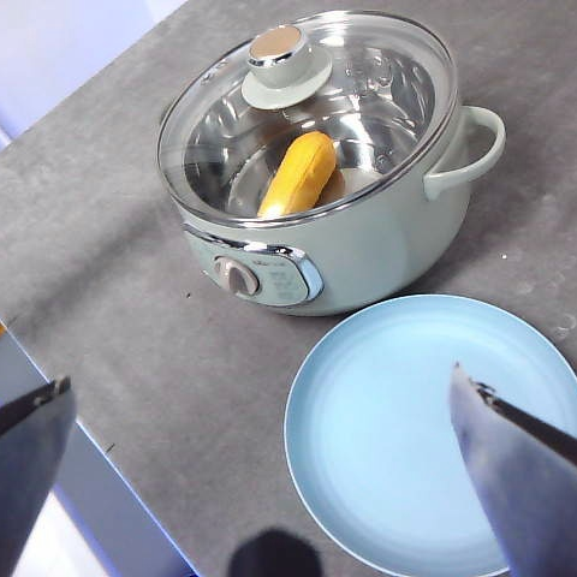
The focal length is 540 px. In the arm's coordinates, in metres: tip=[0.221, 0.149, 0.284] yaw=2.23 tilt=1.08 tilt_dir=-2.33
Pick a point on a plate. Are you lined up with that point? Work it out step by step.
Plate: pixel (438, 433)
Going straight down, the gripper lands: below the picture
Gap right in the picture ≈ 0.054 m
Gap up in the picture ≈ 0.100 m
Picture right, in the arm's axes = (cos(yaw), sin(yaw)) = (cos(2.23), sin(2.23)) = (-0.612, 0.790)
Picture up, in the arm's axes = (-sin(yaw), cos(yaw)) = (-0.790, -0.612)
Move = gap right · picture right + gap up · picture up = 0.054 · (-0.612, 0.790) + 0.100 · (-0.790, -0.612) = (-0.112, -0.019) m
New position = tip + move = (0.221, 0.149) + (-0.112, -0.019) = (0.109, 0.130) m
Length of the move = √((-0.112)² + (-0.019)²) = 0.114 m
Lined up (within 0.02 m)? 0.114 ≥ 0.02, so no
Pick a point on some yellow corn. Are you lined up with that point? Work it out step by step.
Yellow corn: pixel (298, 174)
Going straight down, the gripper lands: below the picture
Gap right in the picture ≈ -0.020 m
Gap up in the picture ≈ 0.305 m
Picture right, in the arm's axes = (cos(yaw), sin(yaw)) = (cos(2.23), sin(2.23)) = (-0.612, 0.790)
Picture up, in the arm's axes = (-sin(yaw), cos(yaw)) = (-0.790, -0.612)
Move = gap right · picture right + gap up · picture up = -0.020 · (-0.612, 0.790) + 0.305 · (-0.790, -0.612) = (-0.229, -0.202) m
New position = tip + move = (0.221, 0.149) + (-0.229, -0.202) = (-0.008, -0.053) m
Length of the move = √((-0.229)² + (-0.202)²) = 0.305 m
Lined up (within 0.02 m)? 0.305 ≥ 0.02, so no
